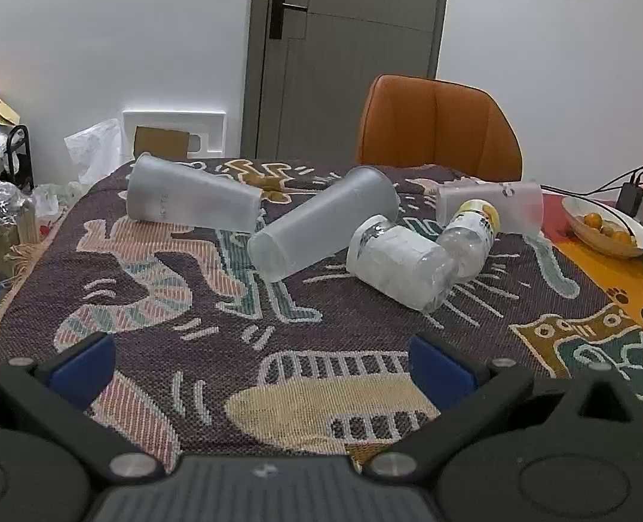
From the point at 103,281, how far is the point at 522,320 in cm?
43.2

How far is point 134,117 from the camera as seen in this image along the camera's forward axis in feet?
5.631

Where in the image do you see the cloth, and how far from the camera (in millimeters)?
(210, 309), 389 millimeters

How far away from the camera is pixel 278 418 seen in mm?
301

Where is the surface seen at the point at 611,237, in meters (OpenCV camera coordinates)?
(0.509, -0.031, 0.654)

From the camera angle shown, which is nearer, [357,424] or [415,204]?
[357,424]

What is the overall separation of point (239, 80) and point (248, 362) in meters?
1.681

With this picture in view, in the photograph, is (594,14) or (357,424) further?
(594,14)

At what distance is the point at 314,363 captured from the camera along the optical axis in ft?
1.165

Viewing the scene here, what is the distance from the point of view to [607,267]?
615 mm

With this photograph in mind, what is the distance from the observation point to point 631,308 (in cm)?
51.3

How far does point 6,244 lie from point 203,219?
1064mm

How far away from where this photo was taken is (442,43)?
6.083 feet

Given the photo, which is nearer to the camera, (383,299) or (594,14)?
(383,299)

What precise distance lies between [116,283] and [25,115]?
1.749 metres

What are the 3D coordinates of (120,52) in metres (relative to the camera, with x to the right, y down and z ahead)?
(-0.822, -0.871, 1.568)

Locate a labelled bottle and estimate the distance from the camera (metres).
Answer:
(472, 228), 0.484 metres

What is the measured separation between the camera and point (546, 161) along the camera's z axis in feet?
4.227

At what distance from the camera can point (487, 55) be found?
1.528 m
